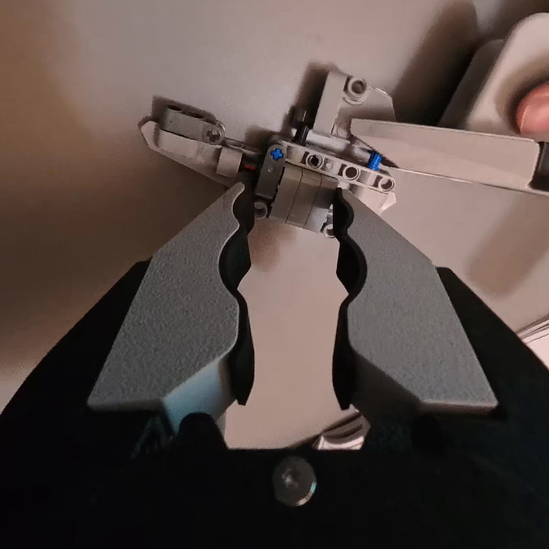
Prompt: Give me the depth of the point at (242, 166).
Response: I'd estimate 144 mm.

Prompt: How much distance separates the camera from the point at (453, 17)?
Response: 136 mm from the camera.

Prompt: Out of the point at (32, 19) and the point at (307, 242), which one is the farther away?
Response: The point at (307, 242), it's more distant.

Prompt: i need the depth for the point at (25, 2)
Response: 113 mm, roughly.

